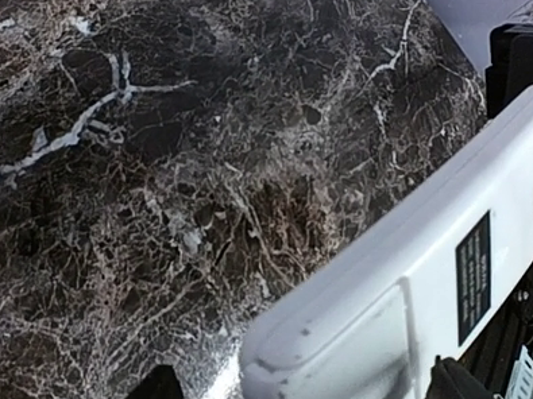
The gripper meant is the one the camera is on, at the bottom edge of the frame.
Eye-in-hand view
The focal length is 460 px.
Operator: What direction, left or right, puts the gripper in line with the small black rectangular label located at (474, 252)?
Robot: Right.
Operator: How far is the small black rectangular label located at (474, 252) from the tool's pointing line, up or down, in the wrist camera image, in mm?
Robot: 20 mm up.
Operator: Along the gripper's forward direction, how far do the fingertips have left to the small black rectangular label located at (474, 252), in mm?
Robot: Roughly 21 mm.
